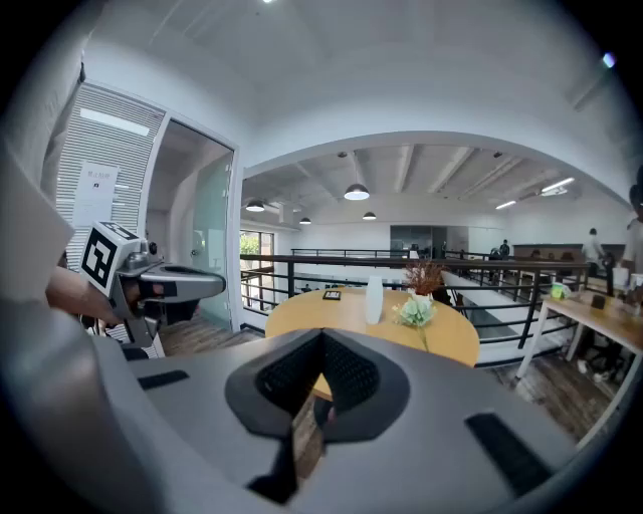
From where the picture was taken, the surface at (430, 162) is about 3.40 metres away.
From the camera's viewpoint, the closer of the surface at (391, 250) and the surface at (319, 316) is the surface at (319, 316).
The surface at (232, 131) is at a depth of 1.43 metres.
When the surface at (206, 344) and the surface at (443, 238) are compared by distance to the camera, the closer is the surface at (206, 344).
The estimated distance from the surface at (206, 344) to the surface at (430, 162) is 6.17 metres.
